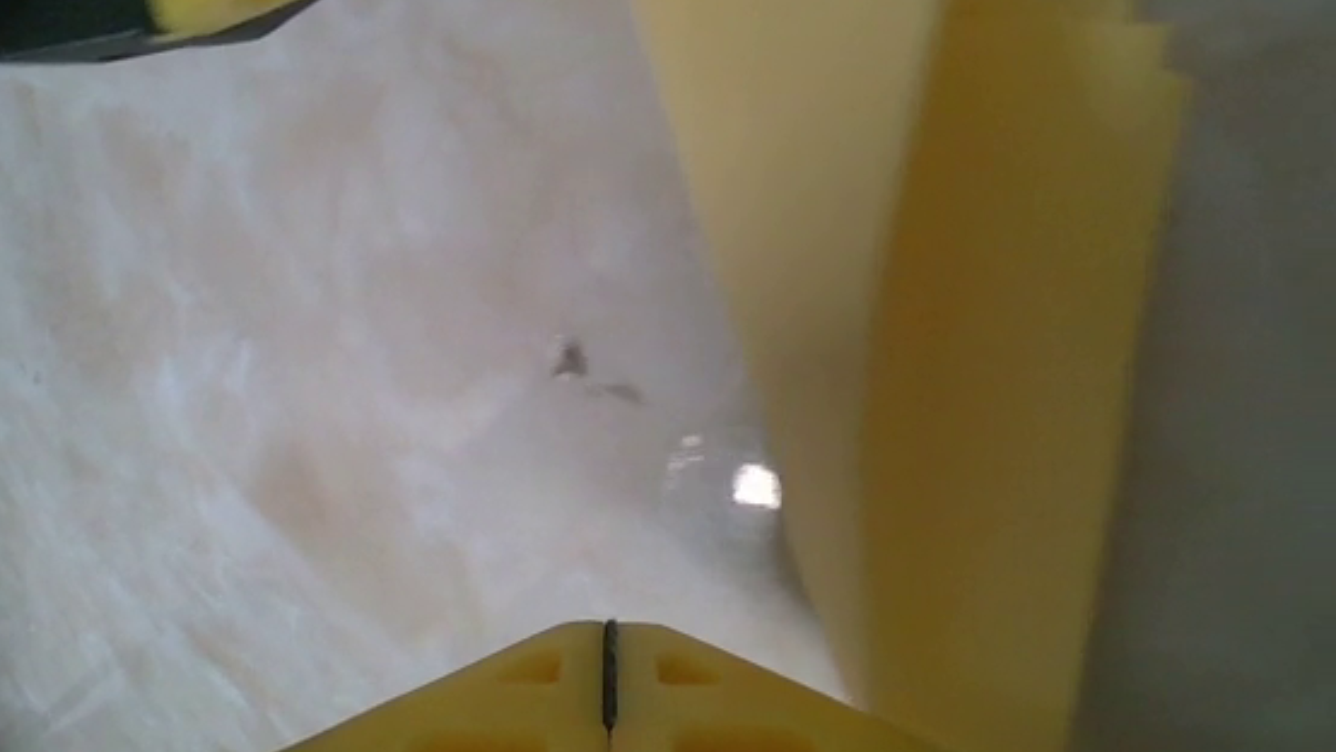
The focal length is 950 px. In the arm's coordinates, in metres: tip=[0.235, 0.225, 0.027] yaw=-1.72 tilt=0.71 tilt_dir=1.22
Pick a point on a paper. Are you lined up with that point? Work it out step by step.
Paper: pixel (922, 210)
Going straight down, the gripper lands at: (718, 591)
Offset right in the image ~ 0.018 m
Offset up in the image ~ 0.046 m
Image right, in the arm's axes = (cos(yaw), sin(yaw)) = (cos(-1.72), sin(-1.72)) = (-0.149, -0.989)
Image up, in the arm's axes = (-sin(yaw), cos(yaw)) = (0.989, -0.149)
Move = offset right * image right + offset up * image up = 0.018 * (-0.149, -0.989) + 0.046 * (0.989, -0.149) = (0.043, -0.025) m
New position = tip + move = (0.235, 0.225) + (0.043, -0.025) = (0.278, 0.200) m
Distance to move = sqrt(0.043**2 + (-0.025)**2) = 0.050 m
Lined up (within 0.02 m)? 0.050 >= 0.02, so no
